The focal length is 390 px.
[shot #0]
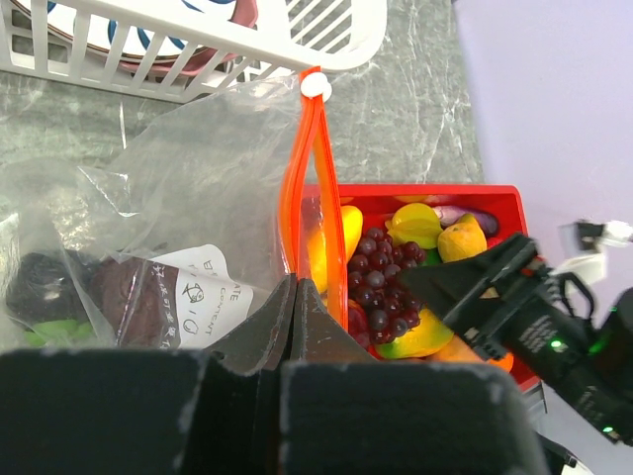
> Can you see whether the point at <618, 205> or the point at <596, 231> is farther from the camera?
point at <618, 205>
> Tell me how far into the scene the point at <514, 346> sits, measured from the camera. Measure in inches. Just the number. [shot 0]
12.7
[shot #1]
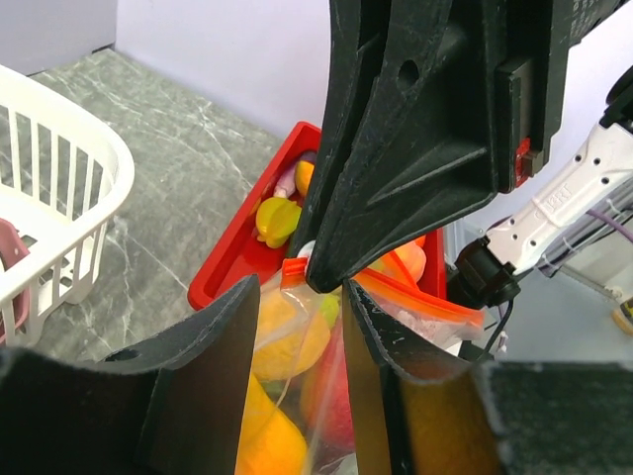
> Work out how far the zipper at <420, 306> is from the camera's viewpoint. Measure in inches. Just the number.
10.7
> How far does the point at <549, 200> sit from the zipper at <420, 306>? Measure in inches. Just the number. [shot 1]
11.0
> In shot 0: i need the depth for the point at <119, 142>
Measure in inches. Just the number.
13.8
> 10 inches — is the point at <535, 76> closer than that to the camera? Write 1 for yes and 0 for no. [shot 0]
0
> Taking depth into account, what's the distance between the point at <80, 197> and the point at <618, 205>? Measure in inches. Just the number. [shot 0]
27.6
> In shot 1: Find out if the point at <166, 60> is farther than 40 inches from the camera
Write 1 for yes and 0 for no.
0
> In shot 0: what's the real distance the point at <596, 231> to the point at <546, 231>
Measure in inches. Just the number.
14.3
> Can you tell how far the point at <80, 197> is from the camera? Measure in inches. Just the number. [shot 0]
12.4
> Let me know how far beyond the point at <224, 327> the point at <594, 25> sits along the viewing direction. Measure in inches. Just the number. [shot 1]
2.0
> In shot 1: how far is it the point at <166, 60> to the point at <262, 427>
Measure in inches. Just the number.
30.4
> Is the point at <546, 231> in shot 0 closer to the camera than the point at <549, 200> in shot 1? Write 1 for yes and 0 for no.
0
